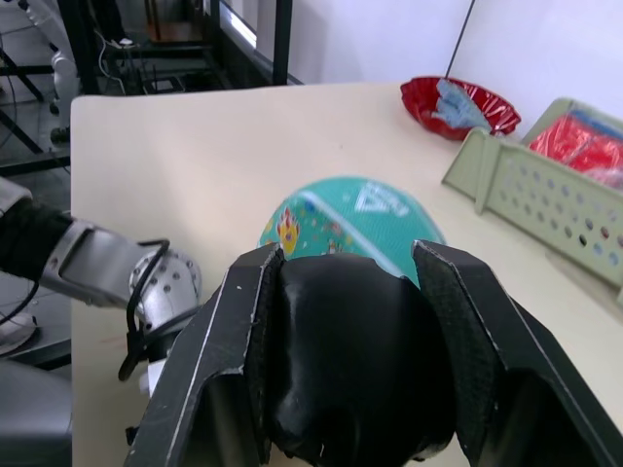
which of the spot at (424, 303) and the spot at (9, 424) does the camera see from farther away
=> the spot at (9, 424)
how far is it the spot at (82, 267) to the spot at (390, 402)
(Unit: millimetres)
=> 312 millimeters
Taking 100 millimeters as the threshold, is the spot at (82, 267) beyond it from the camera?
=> yes
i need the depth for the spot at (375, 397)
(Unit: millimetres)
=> 66 millimeters
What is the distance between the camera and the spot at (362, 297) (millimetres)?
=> 78 millimeters
